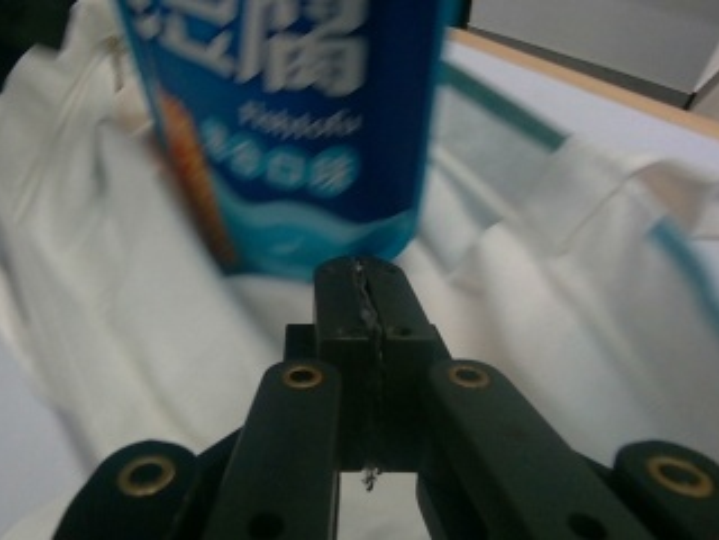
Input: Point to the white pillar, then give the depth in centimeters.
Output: Not in view
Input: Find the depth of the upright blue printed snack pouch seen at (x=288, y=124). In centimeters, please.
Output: Approx. 15.0 centimetres
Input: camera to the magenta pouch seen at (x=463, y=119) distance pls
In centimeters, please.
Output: Not found
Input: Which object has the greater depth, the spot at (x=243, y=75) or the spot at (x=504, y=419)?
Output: The spot at (x=243, y=75)
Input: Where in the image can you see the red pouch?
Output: No red pouch visible
